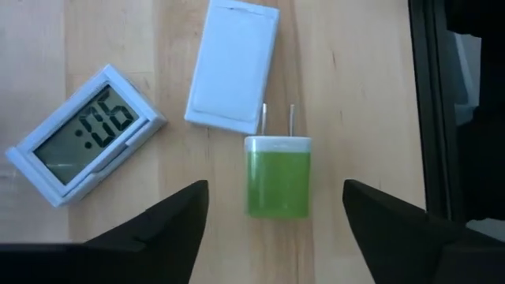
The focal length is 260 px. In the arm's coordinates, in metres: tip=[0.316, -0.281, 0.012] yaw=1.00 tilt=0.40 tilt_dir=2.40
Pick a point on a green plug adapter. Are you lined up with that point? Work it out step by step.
Green plug adapter: at (276, 175)
Spot straight below the gripper: (278, 188)
Error right in the picture ≈ -0.002 m
Error up in the picture ≈ 0.006 m
Picture right, in the arm's axes = (cos(yaw), sin(yaw)) = (cos(1.00), sin(1.00)) = (0.540, 0.841)
Picture up, in the arm's axes = (-sin(yaw), cos(yaw)) = (-0.841, 0.540)
Move = error right × picture right + error up × picture up = -0.002 × (0.540, 0.841) + 0.006 × (-0.841, 0.540) = (-0.006, 0.002) m
New position = tip + move = (0.316, -0.281) + (-0.006, 0.002) = (0.310, -0.279) m
Length of the move = √((-0.006)² + 0.002²) = 0.006 m
Lined up (within 0.02 m)? 0.006 < 0.02, so yes
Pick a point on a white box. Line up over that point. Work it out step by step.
White box: at (233, 63)
Spot straight below the gripper: (278, 188)
Error right in the picture ≈ -0.020 m
Error up in the picture ≈ 0.056 m
Picture right, in the arm's axes = (cos(yaw), sin(yaw)) = (cos(1.00), sin(1.00)) = (0.540, 0.841)
Picture up, in the arm's axes = (-sin(yaw), cos(yaw)) = (-0.841, 0.540)
Move = error right × picture right + error up × picture up = -0.020 × (0.540, 0.841) + 0.056 × (-0.841, 0.540) = (-0.058, 0.013) m
New position = tip + move = (0.316, -0.281) + (-0.058, 0.013) = (0.258, -0.268) m
Length of the move = √((-0.058)² + 0.013²) = 0.059 m
Lined up before moving (within 0.02 m)? 0.059 ≥ 0.02, so no
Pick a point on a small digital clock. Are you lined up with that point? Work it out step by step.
Small digital clock: at (83, 134)
Spot straight below the gripper: (278, 188)
Error right in the picture ≈ -0.088 m
Error up in the picture ≈ 0.023 m
Picture right, in the arm's axes = (cos(yaw), sin(yaw)) = (cos(1.00), sin(1.00)) = (0.540, 0.841)
Picture up, in the arm's axes = (-sin(yaw), cos(yaw)) = (-0.841, 0.540)
Move = error right × picture right + error up × picture up = -0.088 × (0.540, 0.841) + 0.023 × (-0.841, 0.540) = (-0.067, -0.062) m
New position = tip + move = (0.316, -0.281) + (-0.067, -0.062) = (0.249, -0.343) m
Length of the move = √((-0.067)² + (-0.062)²) = 0.091 m
Lined up (within 0.02 m)? 0.091 ≥ 0.02, so no
